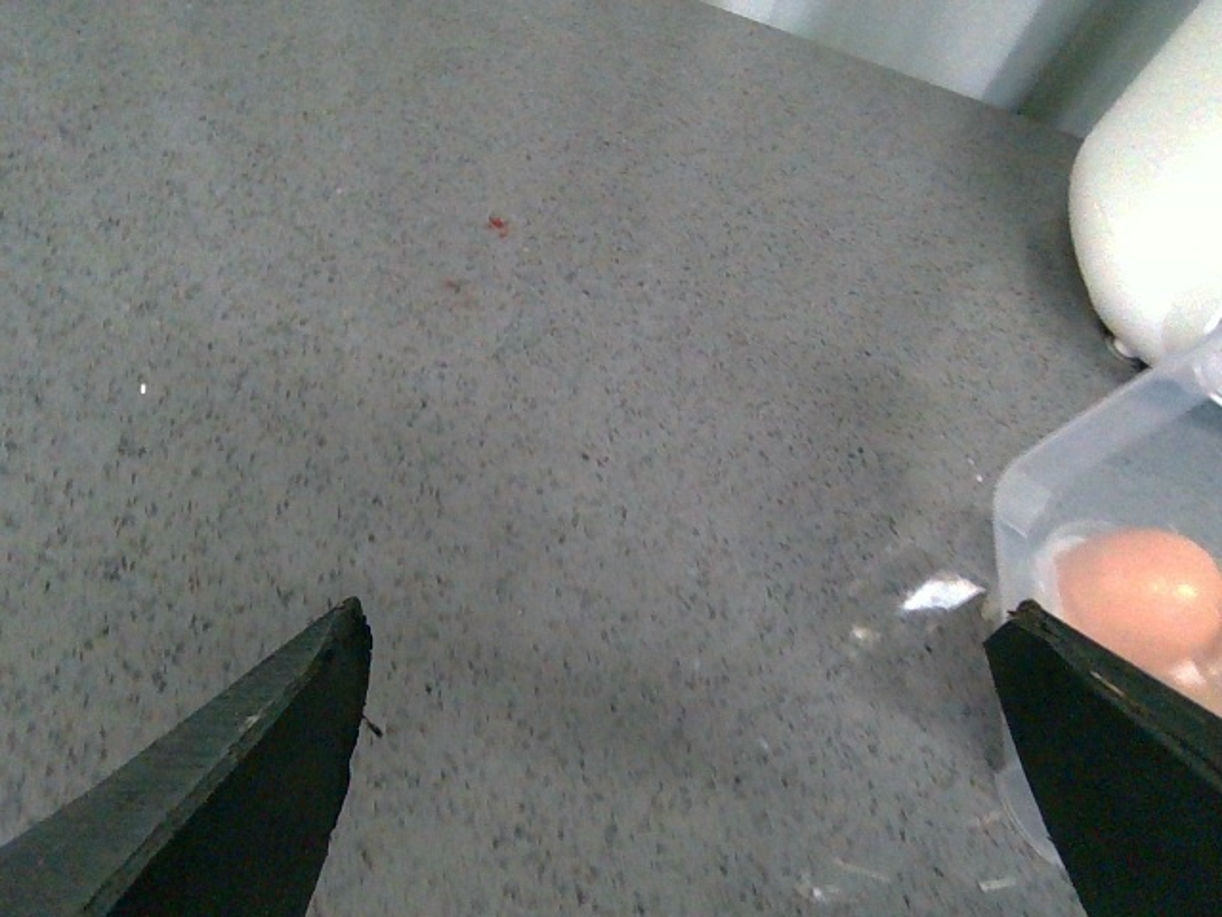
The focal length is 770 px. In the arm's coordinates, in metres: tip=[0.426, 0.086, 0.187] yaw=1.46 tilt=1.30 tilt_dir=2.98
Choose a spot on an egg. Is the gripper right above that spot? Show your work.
Egg: at (1138, 591)
Spot straight below the gripper: (559, 888)
Offset right in the picture ~ 0.149 m
Offset up in the picture ~ 0.065 m
Picture right, in the arm's axes = (cos(yaw), sin(yaw)) = (cos(1.46), sin(1.46)) = (0.111, 0.994)
Picture up, in the arm's axes = (-sin(yaw), cos(yaw)) = (-0.994, 0.111)
Move = offset right * picture right + offset up * picture up = 0.149 * (0.111, 0.994) + 0.065 * (-0.994, 0.111) = (-0.048, 0.155) m
Goal = tip + move = (0.426, 0.086) + (-0.048, 0.155) = (0.378, 0.241) m
Distance to move = sqrt((-0.048)**2 + 0.155**2) = 0.162 m
Lined up (within 0.02 m)? 0.162 >= 0.02, so no
